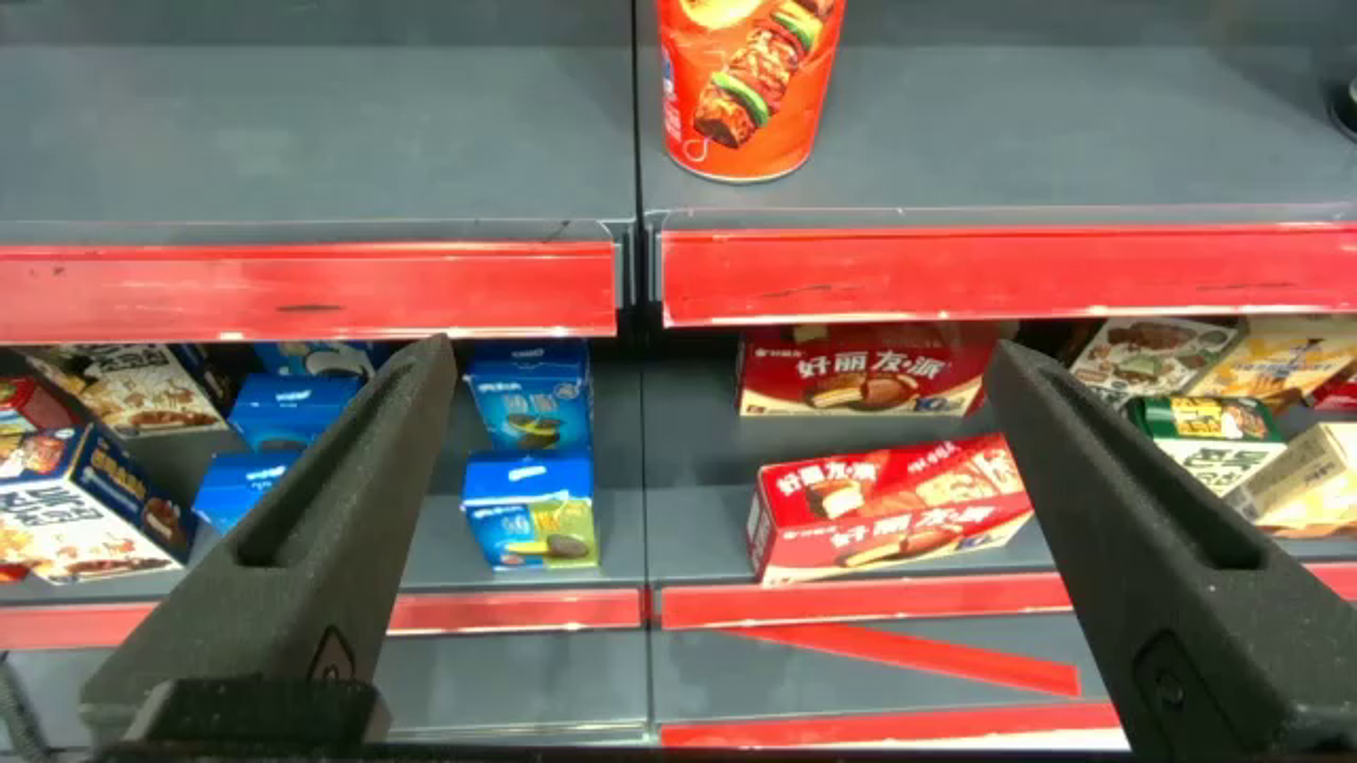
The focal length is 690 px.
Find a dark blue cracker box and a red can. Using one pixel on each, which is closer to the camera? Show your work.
Dark blue cracker box: pixel (524, 374), depth ~ 58.2 cm
Red can: pixel (747, 49), depth ~ 25.7 cm
Comparison: 25.7 < 58.2
Closer to the camera: red can
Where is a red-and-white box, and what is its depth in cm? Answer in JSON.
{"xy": [874, 509], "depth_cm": 54.1}
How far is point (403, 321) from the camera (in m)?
0.294
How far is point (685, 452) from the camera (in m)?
0.681
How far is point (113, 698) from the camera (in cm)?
6.2
